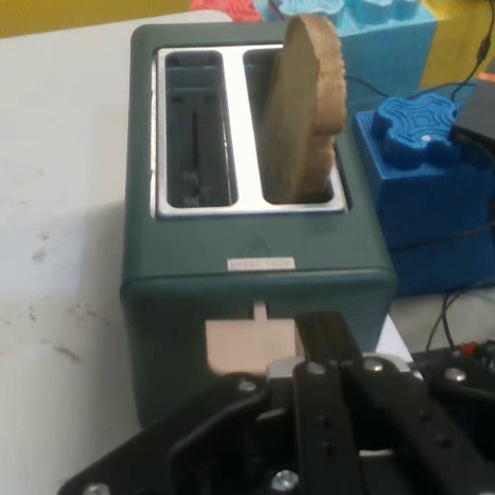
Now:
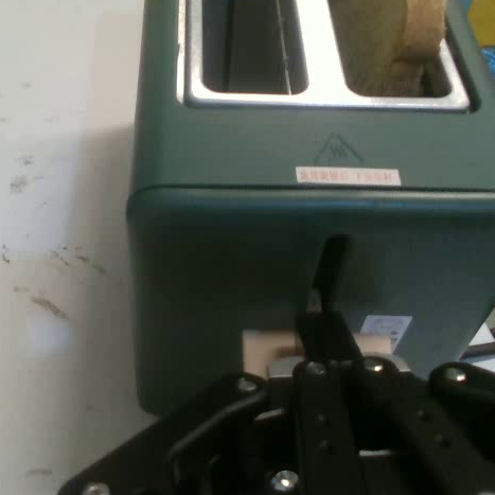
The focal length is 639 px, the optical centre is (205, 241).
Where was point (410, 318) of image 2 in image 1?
hidden
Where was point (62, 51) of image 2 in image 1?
[67, 141]
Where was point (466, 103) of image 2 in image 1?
[344, 205]
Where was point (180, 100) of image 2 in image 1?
[152, 214]
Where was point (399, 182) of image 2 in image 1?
[293, 266]
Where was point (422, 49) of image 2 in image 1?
[315, 168]
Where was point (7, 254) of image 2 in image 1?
[34, 314]
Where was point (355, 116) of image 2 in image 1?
[269, 219]
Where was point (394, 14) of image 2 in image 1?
[296, 143]
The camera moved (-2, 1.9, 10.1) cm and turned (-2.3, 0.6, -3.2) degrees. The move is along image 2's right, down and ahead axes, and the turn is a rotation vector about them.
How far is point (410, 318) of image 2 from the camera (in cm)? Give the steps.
Same point in image 1: hidden, so can't triangulate
Depth ≈ 22.6 cm
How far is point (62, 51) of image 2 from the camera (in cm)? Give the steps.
Same point in image 1: (67, 141)
Lens distortion: small
Without the rotation = (67, 141) rotated by (2.3, -0.6, 3.2) degrees = (66, 106)
Disparity in y = 106 - 51 = 55 px
Pixels from centre = 106 - 241 = -135 px
Depth = (focal length · move down - pixels from centre · move ahead) / disparity = (639 · 1.9 - (-135) · 10.1) / 55 = (1214.1 - (-1363.5)) / 55 = 2577.6 / 55 = 46.9 cm
